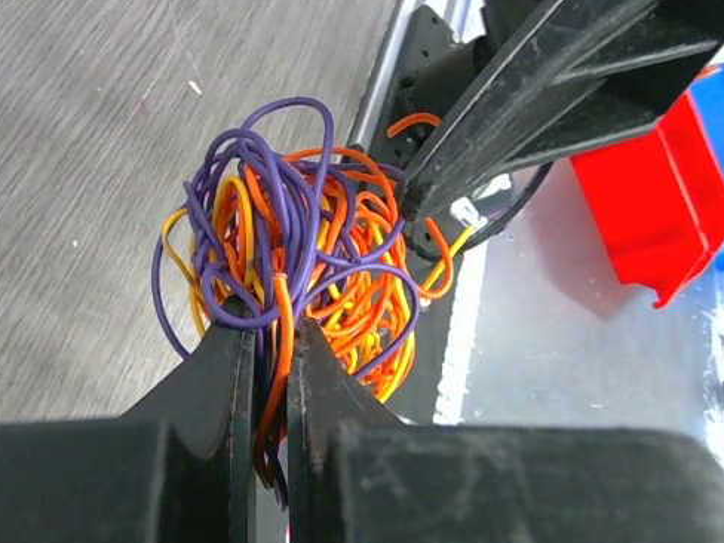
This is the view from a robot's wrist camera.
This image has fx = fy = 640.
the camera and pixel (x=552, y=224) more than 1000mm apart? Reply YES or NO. NO
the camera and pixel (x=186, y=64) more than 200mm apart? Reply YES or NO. YES
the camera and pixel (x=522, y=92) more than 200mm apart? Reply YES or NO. NO
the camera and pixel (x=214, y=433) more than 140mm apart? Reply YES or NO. NO
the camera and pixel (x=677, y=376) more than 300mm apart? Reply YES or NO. YES
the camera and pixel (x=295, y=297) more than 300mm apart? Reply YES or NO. NO
